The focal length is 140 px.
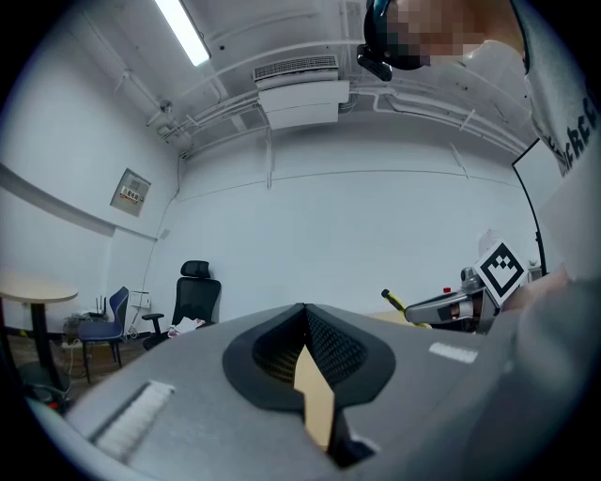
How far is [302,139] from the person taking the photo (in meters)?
1.614

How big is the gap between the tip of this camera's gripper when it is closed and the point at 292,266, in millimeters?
1126

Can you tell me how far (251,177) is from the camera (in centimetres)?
157.8

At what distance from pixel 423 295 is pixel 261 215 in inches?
66.24

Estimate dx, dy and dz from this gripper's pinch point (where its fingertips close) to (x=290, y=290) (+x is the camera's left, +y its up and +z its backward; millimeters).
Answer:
(99, -410, -1049)

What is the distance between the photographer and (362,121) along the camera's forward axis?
155.2 centimetres

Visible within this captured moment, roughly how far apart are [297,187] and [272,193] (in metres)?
0.268

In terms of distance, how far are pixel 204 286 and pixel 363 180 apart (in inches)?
76.59

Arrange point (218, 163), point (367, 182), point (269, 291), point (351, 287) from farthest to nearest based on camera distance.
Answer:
point (218, 163) > point (367, 182) > point (269, 291) > point (351, 287)

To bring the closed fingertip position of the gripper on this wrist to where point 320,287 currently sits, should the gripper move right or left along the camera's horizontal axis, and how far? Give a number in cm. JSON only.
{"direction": "right", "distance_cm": 15.2}

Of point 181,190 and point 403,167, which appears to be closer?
point 403,167

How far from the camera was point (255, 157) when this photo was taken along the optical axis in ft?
5.462

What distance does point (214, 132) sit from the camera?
1.734 meters

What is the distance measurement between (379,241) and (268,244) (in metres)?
1.008

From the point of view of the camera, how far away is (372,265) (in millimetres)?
1095

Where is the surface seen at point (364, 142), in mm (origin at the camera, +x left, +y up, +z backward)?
(-769, 1142, -1445)

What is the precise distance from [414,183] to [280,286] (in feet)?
5.558

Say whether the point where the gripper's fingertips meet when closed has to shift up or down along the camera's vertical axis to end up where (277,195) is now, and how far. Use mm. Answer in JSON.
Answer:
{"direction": "up", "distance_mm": 479}

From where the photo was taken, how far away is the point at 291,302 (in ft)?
3.700

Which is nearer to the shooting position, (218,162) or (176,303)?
(176,303)

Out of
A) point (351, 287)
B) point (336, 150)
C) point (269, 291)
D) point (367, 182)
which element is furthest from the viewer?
point (336, 150)

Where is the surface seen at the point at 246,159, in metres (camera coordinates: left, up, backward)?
(0.734, 1.037, -1.691)

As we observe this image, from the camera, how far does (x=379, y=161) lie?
134.2 centimetres

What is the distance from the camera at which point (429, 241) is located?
3.416 feet

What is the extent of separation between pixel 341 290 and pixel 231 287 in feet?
3.364

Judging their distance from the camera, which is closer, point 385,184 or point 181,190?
point 385,184

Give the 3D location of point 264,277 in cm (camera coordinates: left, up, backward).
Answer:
(33.4, -37.3, -123.0)
